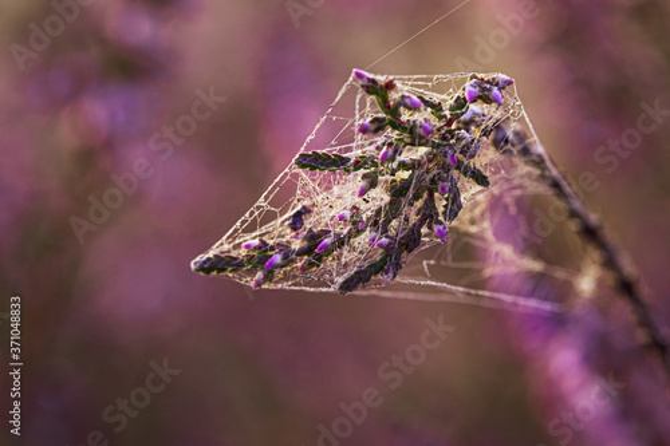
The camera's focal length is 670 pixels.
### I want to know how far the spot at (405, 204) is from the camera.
The camera is 6.6 centimeters from the spot at (405, 204).

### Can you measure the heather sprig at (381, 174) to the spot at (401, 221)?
Close to 0.5 centimeters.

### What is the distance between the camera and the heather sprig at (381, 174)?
6.7 centimeters.

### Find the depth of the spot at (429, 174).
I'd estimate 6.6 centimeters.

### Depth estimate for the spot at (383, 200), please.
6.7 centimeters, roughly.

